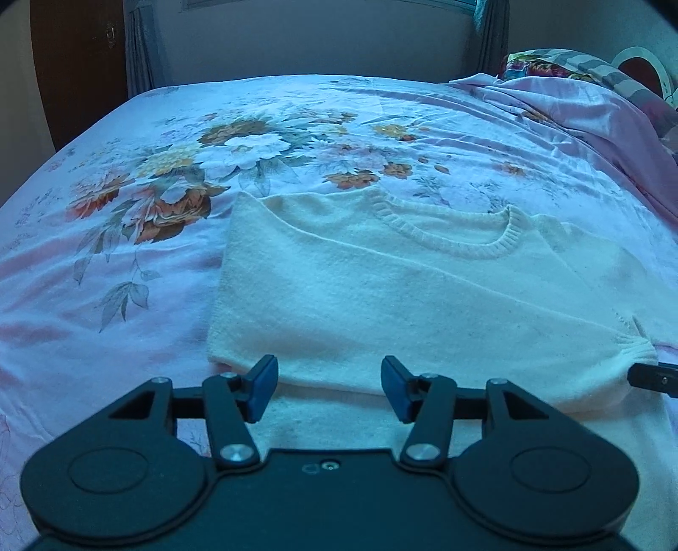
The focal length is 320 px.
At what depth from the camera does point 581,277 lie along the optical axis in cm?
25.4

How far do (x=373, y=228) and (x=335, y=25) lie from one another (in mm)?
1632

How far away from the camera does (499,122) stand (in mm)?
595

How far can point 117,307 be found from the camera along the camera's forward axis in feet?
0.73

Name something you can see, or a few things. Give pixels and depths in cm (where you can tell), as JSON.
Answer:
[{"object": "cream knit sweater", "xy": [403, 293], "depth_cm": 22.4}, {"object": "floral bedsheet", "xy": [126, 262], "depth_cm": 25.7}, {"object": "crumpled pink blanket", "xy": [593, 109]}, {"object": "patterned pillow", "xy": [562, 62]}]

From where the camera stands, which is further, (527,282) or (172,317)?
(527,282)

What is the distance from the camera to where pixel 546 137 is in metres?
0.59

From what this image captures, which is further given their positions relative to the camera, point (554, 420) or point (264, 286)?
point (264, 286)

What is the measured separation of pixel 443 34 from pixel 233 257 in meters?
1.85

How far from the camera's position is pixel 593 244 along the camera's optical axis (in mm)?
294

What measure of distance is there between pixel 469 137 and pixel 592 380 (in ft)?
1.52

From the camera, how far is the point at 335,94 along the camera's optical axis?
2.186 feet

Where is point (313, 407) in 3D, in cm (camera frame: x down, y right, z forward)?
(6.6, -1.0, 16.6)

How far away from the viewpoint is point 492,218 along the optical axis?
31.1 centimetres

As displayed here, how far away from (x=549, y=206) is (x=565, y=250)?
96 mm

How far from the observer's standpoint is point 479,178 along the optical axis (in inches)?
14.99

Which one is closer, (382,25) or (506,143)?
(506,143)

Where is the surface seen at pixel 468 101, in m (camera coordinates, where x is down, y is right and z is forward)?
(-0.537, 0.394, 0.736)
